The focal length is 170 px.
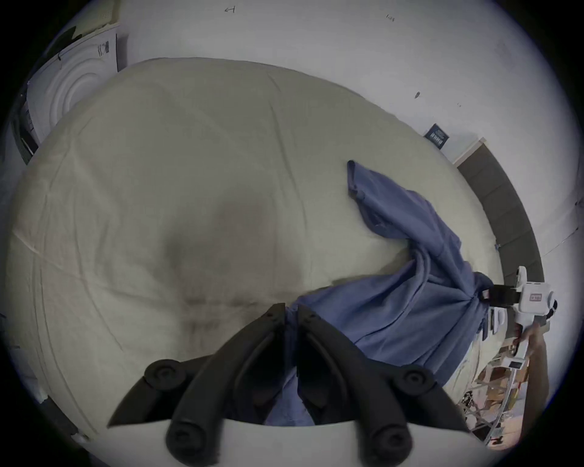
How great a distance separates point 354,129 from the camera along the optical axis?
1.109 ft

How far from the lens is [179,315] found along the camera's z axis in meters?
0.111

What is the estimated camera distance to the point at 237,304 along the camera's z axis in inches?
5.13

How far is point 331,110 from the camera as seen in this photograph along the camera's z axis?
351 mm

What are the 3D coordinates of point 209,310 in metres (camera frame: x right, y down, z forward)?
(-0.067, 0.062, 0.121)

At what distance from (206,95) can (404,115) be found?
3.168 ft

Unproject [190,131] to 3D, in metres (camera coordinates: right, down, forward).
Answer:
(-0.144, -0.145, 0.188)

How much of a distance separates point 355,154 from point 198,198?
266mm

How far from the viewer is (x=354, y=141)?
1.000 ft

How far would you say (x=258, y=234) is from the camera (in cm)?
16.1

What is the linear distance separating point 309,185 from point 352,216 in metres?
0.066

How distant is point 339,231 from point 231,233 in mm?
117

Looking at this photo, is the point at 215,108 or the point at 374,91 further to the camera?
the point at 374,91

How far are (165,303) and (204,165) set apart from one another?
15.0 centimetres

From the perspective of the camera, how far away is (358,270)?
0.180 metres

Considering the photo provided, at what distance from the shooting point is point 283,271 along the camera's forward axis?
0.505 feet

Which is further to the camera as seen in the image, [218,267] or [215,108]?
[215,108]

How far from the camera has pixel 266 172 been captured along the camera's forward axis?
0.638ft

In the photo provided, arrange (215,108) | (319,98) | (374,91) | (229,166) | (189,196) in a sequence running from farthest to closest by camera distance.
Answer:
1. (374,91)
2. (319,98)
3. (215,108)
4. (229,166)
5. (189,196)

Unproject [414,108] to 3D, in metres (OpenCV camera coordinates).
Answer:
(0.659, -0.680, 0.613)

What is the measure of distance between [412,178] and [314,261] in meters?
0.351

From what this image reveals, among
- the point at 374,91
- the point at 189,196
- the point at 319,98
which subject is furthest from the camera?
the point at 374,91

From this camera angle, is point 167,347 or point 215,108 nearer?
point 167,347
